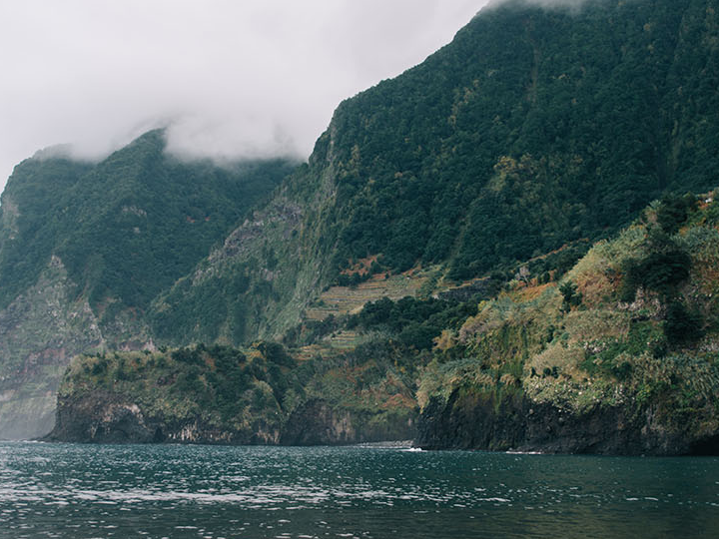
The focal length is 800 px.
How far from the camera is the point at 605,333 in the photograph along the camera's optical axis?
79.9 m

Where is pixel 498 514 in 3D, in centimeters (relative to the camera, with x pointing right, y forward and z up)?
(433, 2496, -774)

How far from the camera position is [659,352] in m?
76.2

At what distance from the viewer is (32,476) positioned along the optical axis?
45362 millimetres

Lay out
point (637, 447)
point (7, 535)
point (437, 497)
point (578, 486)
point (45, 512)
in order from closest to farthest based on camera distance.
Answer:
1. point (7, 535)
2. point (45, 512)
3. point (437, 497)
4. point (578, 486)
5. point (637, 447)

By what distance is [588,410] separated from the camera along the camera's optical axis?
78.1m

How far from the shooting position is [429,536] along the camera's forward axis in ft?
65.3

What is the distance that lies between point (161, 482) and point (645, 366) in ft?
166

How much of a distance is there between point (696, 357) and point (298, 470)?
1592 inches

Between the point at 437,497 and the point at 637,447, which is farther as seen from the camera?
the point at 637,447

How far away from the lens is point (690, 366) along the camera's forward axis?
2896 inches

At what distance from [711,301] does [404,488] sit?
51160mm

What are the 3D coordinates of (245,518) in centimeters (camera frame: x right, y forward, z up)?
(-354, 2384, -769)

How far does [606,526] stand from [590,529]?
0.91 meters

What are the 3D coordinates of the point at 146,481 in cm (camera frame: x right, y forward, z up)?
(-1161, 4179, -1156)

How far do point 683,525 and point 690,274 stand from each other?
60.3 m

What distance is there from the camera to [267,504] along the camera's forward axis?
93.1 ft

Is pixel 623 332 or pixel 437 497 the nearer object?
pixel 437 497

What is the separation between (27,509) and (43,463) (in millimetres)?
41189

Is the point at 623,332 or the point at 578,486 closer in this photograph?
the point at 578,486

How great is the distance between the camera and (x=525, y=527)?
2187 cm

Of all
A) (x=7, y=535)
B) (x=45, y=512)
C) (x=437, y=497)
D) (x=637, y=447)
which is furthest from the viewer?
(x=637, y=447)

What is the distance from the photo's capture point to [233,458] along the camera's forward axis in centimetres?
7603
